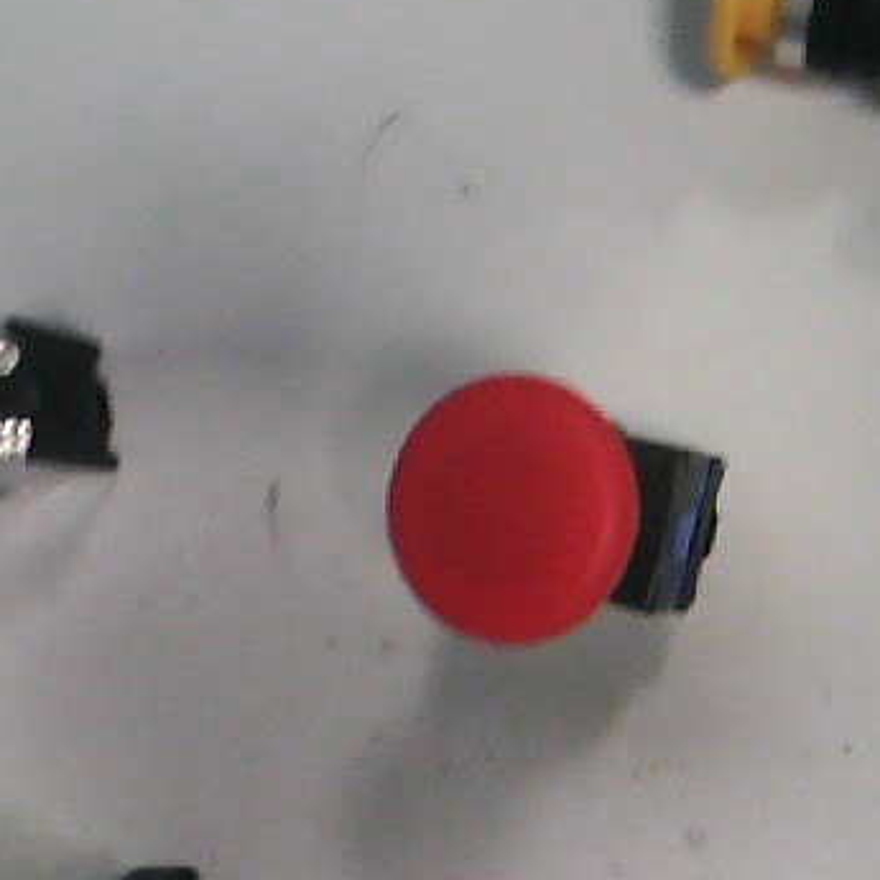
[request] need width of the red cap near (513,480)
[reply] 1.5 inches.
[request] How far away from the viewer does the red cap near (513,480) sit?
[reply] 7.5 inches.
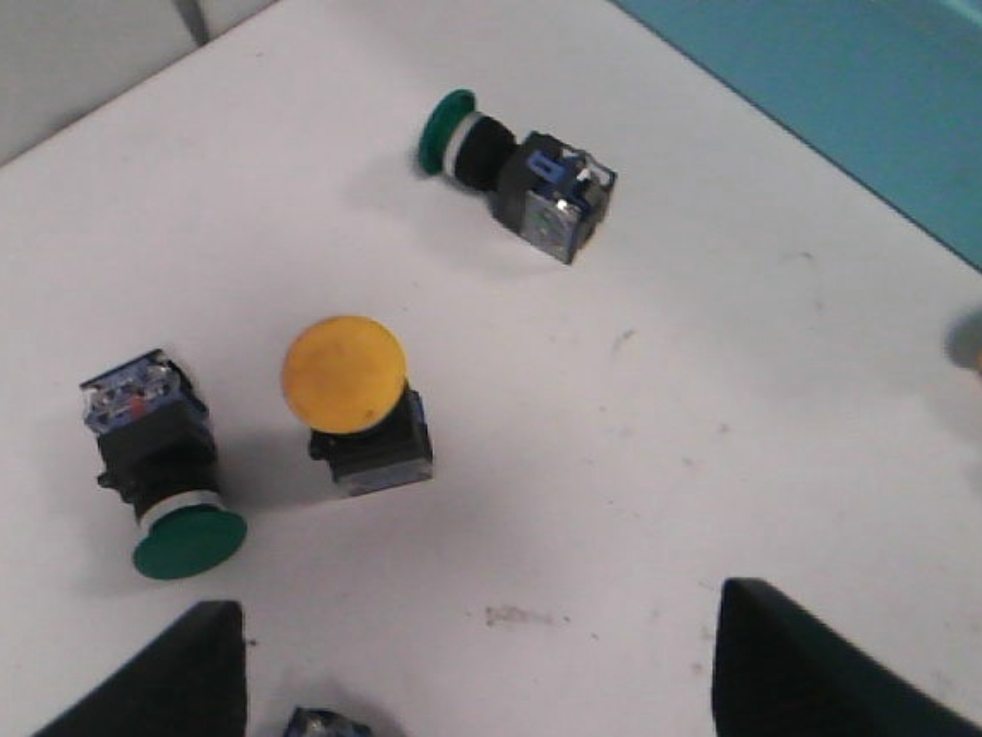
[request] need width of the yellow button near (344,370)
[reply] 1.4 inches.
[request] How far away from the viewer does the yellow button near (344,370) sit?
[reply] 9.3 inches.
